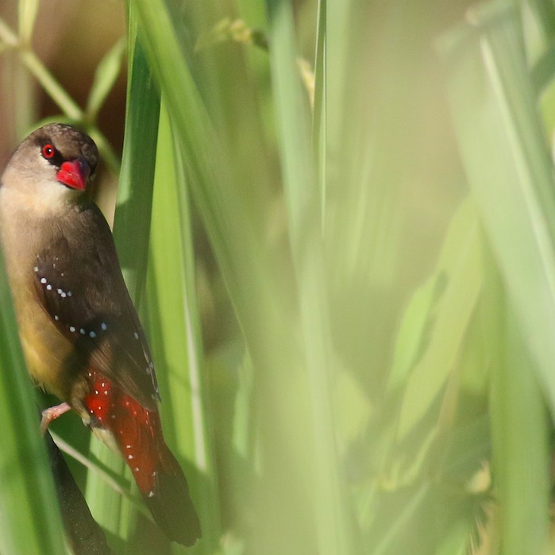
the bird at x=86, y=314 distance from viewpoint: 25.3 cm
